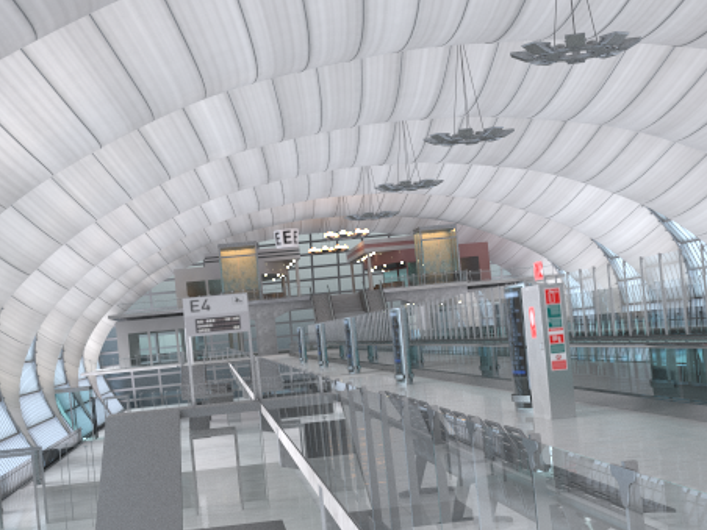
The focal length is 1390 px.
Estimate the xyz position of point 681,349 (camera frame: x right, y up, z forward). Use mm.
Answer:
(4005, -1033, 16844)

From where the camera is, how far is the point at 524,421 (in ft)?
61.0

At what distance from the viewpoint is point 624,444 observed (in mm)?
14179

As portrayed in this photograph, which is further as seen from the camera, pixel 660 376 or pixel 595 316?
pixel 595 316

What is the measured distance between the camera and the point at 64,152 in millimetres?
48514

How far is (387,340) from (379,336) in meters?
2.50

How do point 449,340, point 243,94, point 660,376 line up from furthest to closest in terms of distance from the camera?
point 243,94, point 449,340, point 660,376

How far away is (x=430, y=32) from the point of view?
165ft

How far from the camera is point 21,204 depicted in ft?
206

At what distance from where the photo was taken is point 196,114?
63.4m

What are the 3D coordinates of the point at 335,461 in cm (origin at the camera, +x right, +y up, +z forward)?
(-15, -166, 1163)

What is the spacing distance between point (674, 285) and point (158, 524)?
11.4m

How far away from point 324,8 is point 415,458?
40.9m

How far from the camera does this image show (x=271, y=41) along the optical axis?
47534 mm

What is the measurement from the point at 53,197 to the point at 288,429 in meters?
46.4

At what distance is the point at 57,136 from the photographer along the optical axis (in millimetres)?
47107

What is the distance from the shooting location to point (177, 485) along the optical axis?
28417mm

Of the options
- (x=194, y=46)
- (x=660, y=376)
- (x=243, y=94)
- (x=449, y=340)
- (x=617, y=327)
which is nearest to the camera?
(x=660, y=376)

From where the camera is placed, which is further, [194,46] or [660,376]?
[194,46]

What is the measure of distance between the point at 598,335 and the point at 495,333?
9536 millimetres

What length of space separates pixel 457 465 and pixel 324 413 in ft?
22.7

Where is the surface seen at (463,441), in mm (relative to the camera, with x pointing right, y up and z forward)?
(424, -680, 5307)
